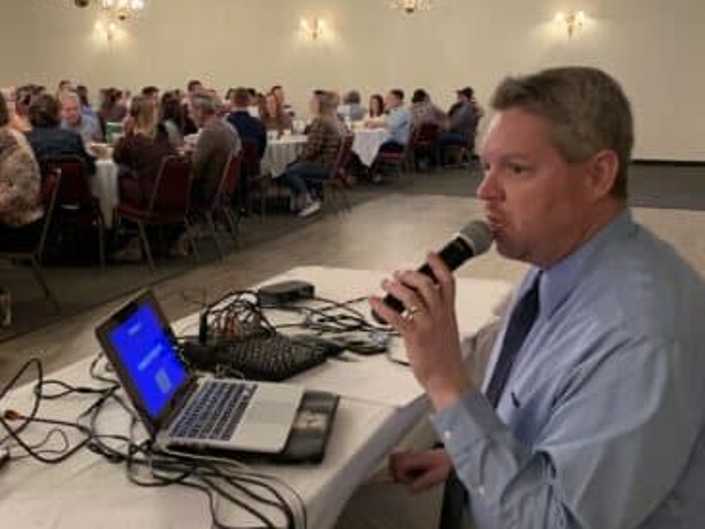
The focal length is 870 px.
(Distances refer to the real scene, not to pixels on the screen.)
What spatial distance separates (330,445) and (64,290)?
4370 mm

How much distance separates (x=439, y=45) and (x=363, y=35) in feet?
4.37

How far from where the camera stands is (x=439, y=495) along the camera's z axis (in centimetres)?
168

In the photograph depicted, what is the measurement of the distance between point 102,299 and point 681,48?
1121 cm

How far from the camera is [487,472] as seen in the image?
45.8 inches

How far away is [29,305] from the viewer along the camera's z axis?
5.01 meters

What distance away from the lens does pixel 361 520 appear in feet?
5.52

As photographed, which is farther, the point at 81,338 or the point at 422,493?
the point at 81,338

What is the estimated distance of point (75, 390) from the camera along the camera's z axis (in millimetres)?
1677

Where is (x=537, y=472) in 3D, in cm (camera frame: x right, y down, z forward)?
(24, 27, 116)

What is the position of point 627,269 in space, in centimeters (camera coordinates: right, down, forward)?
(37, 1, 123)

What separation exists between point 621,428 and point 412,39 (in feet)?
47.2

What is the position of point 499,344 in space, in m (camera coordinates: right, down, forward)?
(0.26, 0.14, 1.59)

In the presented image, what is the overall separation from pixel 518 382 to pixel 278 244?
583 cm

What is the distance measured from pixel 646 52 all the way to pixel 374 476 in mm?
13357

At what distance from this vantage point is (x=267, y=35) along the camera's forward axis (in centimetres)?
1549

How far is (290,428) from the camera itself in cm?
144

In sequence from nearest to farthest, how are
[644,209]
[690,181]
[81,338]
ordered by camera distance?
[81,338] < [644,209] < [690,181]

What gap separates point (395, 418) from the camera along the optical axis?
1620 millimetres

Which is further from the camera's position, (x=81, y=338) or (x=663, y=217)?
(x=663, y=217)

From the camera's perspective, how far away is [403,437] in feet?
5.64

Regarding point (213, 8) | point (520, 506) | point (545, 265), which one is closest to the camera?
point (520, 506)

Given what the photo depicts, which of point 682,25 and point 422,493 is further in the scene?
point 682,25
